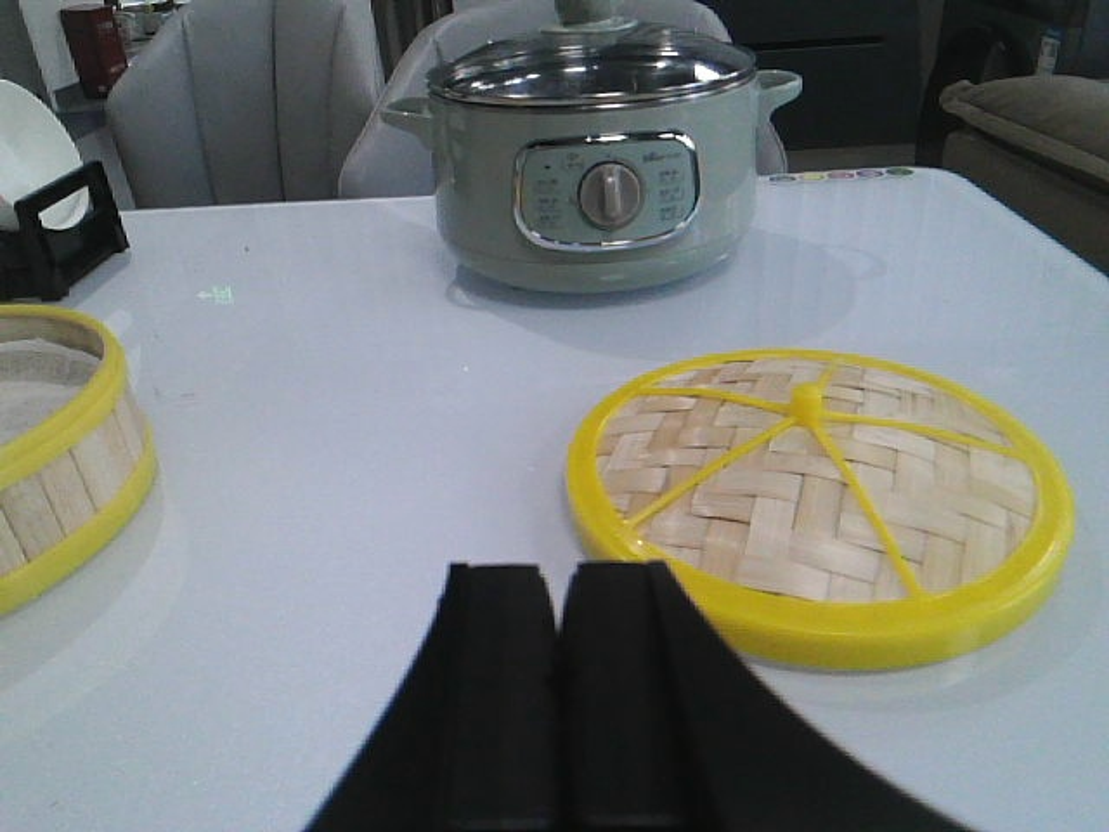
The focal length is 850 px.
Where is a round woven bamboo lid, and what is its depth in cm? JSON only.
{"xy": [853, 512], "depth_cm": 34.2}
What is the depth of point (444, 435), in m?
0.471
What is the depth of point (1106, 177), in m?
1.168
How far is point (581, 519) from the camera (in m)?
0.373
